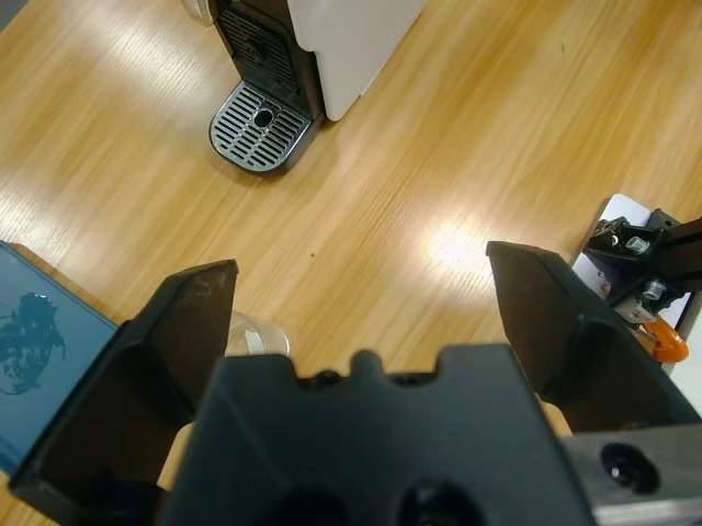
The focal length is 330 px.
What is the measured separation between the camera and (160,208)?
0.33 meters

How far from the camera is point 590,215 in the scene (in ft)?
1.06

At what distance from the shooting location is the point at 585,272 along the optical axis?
30.9 centimetres

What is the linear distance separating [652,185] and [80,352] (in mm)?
591

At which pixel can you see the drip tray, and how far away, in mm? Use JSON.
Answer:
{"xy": [261, 125], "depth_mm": 313}

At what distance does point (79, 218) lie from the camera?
0.33m

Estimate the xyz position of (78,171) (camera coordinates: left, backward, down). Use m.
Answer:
(0.292, -0.335, -0.118)

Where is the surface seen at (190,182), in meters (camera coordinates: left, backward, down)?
(0.172, -0.333, -0.104)

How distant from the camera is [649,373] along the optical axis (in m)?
0.06

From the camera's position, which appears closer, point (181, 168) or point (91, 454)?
point (91, 454)

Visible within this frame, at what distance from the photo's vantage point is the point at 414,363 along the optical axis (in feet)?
1.01

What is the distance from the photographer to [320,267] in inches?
12.64

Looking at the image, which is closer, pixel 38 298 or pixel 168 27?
pixel 38 298

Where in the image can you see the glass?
[253, 334]

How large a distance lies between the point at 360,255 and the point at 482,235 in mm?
123

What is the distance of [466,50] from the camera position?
0.35 metres

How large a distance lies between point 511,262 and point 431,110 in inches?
11.57

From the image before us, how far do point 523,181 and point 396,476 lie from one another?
1.165 feet

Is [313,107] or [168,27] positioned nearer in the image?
[313,107]
